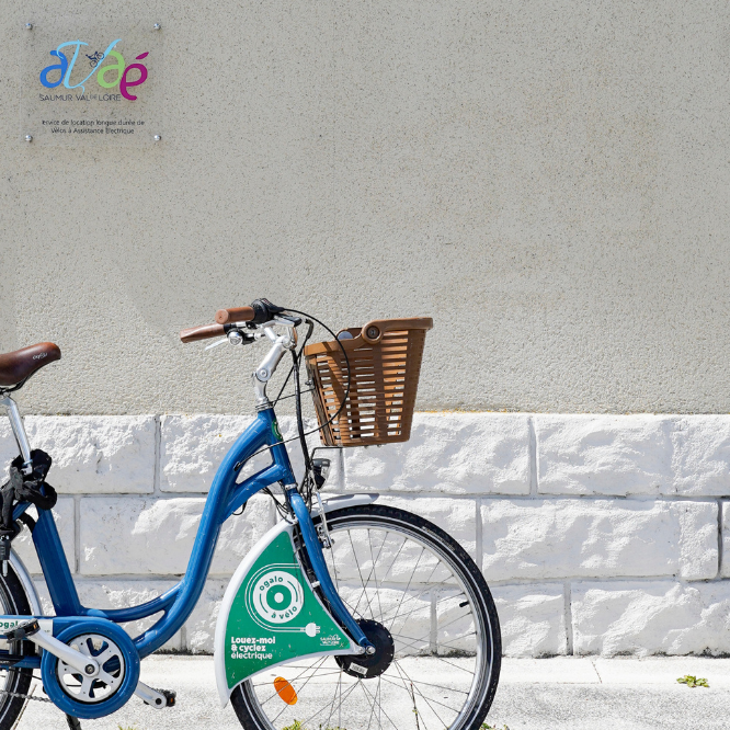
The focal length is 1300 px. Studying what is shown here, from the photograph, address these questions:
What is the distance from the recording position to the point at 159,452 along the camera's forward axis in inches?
185

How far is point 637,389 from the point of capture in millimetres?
4829

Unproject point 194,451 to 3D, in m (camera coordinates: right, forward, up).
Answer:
(-0.62, 4.71, -0.31)

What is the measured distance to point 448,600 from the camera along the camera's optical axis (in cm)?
378

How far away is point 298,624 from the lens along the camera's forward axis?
3.48m

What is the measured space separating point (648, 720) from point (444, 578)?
0.91m

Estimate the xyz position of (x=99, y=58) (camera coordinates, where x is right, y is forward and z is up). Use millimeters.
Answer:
(-968, 4683, 1116)

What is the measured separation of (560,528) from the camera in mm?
4755

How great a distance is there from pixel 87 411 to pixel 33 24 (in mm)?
1424

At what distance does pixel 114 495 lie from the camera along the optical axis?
4.73 m

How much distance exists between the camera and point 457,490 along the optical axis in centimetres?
476

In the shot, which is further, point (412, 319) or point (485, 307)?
point (485, 307)

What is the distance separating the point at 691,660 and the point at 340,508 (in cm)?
190

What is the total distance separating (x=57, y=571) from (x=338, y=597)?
781mm

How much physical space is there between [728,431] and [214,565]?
6.35ft

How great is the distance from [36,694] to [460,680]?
1.47 metres

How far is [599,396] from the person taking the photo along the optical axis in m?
4.83

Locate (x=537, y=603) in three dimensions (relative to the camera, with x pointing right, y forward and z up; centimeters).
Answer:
(63, 477, -87)

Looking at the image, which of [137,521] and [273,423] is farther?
[137,521]

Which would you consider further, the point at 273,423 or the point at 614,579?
the point at 614,579

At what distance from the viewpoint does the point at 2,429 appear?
15.4 feet
